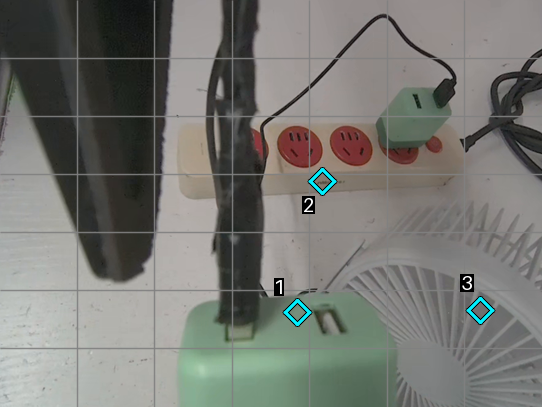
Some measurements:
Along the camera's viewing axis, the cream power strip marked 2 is 33 cm out.
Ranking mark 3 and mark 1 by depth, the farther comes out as mark 3.
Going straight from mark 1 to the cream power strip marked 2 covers 26 cm.
